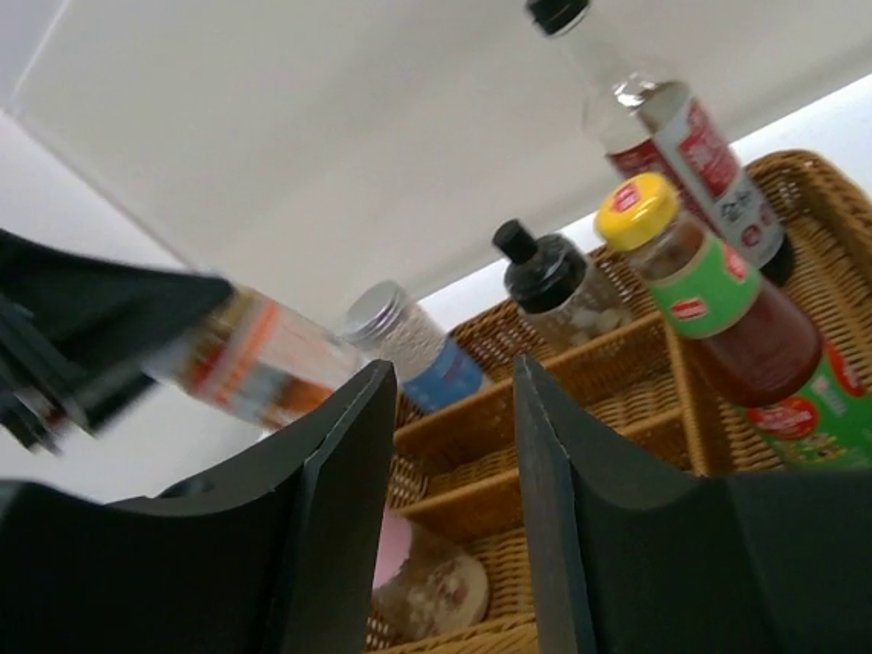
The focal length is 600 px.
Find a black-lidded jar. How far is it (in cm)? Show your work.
Position in the image: (567, 298)
Edges: (497, 231), (600, 333)
Size in pixels = √((600 - 497)² + (333 - 231)²) = 145 px
Physical size ≈ 10.5 cm
Depth = focal length · physical size / size in pixels = 600 · 10.5 / 145 = 43.4 cm
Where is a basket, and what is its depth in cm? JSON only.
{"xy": [862, 280], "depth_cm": 36.5}
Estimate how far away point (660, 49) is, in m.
0.578
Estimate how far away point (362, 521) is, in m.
0.107
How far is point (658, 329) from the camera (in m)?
0.402
